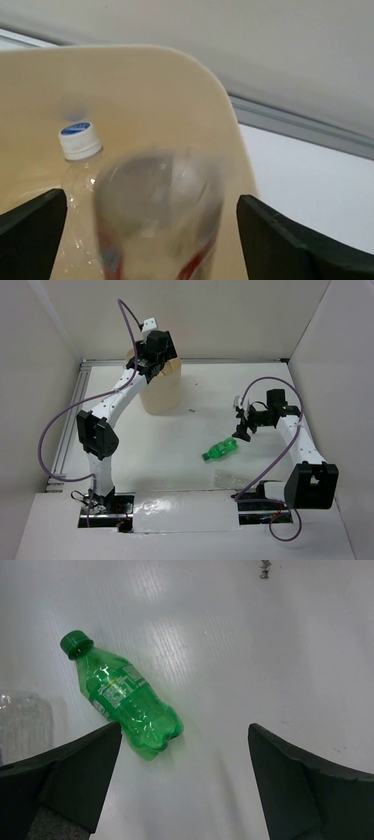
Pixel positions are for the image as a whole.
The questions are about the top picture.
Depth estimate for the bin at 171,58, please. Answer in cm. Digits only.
20.8

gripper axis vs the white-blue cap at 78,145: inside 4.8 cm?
no

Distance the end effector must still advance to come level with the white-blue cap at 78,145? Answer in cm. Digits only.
9.3

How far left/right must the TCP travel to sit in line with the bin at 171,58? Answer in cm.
right: 1.1

